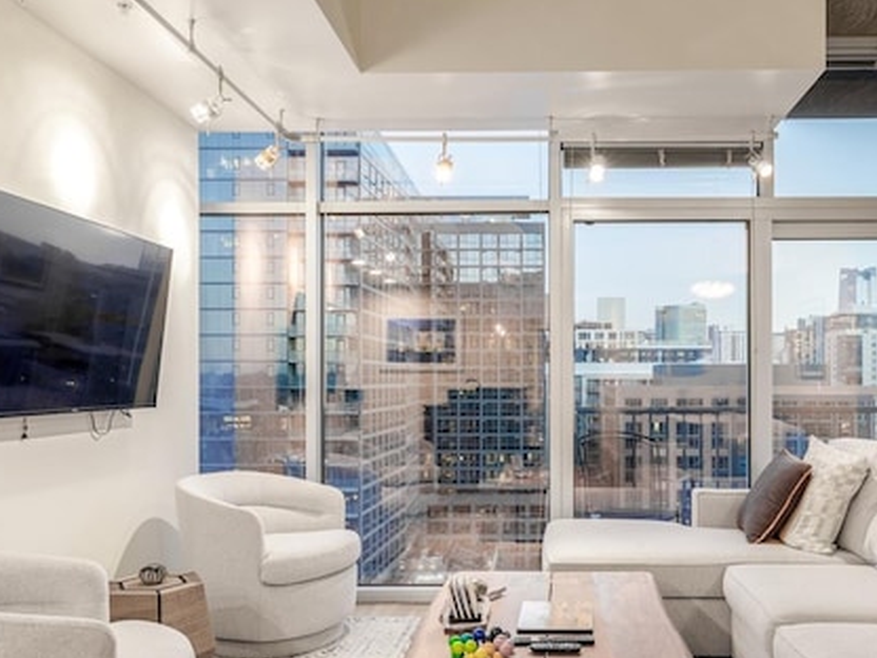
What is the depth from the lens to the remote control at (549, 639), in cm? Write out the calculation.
Edge pixels: (515, 639), (594, 640)
Actual span parallel to the image plane ≈ 24.1 cm
Span in pixels = √((594 − 515)² + (640 − 639)²) = 79 px
Focal length ≈ 730 px
Distance = focal length × actual span ÷ span in pixels = 730 × 24.1 ÷ 79 = 222.7 cm
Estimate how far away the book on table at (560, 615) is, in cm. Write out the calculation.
Edge pixels: (518, 617), (593, 618)
Actual span parallel to the image plane ≈ 24.2 cm
Span in pixels = √((593 − 518)² + (618 − 617)²) = 75 px
Distance = focal length × actual span ÷ span in pixels = 730 × 24.2 ÷ 75 = 235.5 cm
